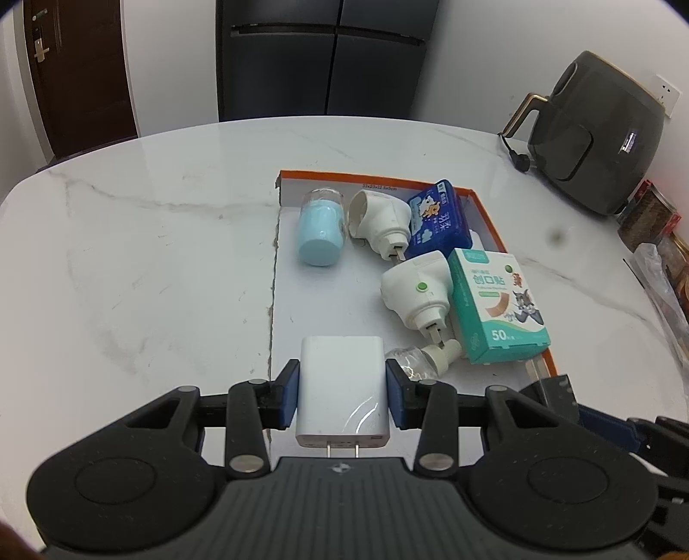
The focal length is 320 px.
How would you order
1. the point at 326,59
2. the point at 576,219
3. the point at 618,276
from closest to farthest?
1. the point at 618,276
2. the point at 576,219
3. the point at 326,59

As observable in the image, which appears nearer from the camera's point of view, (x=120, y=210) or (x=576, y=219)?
(x=120, y=210)

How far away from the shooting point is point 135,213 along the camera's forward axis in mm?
328

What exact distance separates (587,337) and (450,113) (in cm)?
117.8

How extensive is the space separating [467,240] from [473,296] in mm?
72

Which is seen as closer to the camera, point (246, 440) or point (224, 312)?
point (246, 440)

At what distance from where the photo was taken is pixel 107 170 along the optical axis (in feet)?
1.236

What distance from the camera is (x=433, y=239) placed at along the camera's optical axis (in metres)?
0.295

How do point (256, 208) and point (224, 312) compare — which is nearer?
point (224, 312)

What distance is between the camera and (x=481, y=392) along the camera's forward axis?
257 millimetres

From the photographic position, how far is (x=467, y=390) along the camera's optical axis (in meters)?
0.256

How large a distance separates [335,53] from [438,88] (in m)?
0.471

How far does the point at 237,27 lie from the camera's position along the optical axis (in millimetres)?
827

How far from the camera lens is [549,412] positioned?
0.244ft

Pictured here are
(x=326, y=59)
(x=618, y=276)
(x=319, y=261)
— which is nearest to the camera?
(x=319, y=261)

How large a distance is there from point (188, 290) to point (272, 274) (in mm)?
83

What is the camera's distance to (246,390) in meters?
0.099

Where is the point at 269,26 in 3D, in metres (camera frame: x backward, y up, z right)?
(-0.858, 0.995, -0.276)

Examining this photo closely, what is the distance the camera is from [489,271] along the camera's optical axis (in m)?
0.261

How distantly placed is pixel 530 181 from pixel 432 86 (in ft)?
3.206

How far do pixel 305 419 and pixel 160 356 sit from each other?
0.584 feet

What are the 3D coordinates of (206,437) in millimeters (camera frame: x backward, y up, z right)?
(-205, -104, -101)

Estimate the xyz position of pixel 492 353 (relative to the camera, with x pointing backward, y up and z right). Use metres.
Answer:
(-0.225, -0.045, 0.113)
